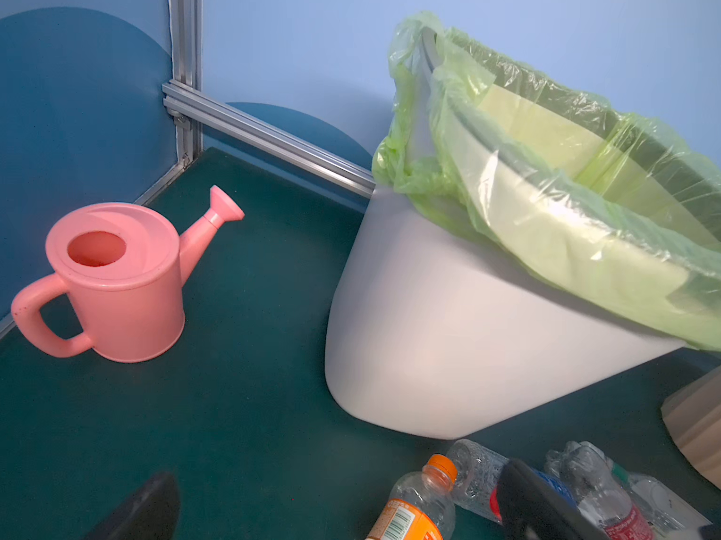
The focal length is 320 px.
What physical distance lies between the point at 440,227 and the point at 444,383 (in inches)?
5.59

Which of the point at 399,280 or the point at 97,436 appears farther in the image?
the point at 97,436

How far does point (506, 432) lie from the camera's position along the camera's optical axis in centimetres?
43.2

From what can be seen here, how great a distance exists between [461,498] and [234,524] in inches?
8.63

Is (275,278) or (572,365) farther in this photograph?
(275,278)

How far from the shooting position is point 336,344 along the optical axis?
32.8 centimetres

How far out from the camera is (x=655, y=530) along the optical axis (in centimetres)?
36.4

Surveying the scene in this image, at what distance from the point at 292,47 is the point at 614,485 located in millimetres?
666

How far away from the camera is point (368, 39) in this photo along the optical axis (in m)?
0.459

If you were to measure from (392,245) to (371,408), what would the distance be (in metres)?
0.182

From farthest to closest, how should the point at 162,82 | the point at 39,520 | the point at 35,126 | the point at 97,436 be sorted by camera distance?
the point at 162,82
the point at 35,126
the point at 97,436
the point at 39,520

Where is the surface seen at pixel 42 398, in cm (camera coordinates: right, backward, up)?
(-28.3, -24.8, -10.6)

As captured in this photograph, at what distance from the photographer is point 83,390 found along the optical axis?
264mm

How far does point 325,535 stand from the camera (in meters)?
0.271

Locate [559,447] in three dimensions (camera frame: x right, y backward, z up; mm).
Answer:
(279, -455, -236)

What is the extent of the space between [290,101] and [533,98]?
1.138 feet

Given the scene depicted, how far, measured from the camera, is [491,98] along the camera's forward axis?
0.330m

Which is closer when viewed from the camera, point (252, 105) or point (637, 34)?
point (637, 34)

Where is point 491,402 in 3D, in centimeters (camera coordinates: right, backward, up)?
(11.6, -28.6, -11.2)

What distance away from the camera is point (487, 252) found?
173mm

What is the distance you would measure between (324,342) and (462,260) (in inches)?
10.24

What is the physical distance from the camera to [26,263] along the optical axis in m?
0.316

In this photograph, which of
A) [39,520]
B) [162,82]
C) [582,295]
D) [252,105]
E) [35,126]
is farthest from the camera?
[252,105]
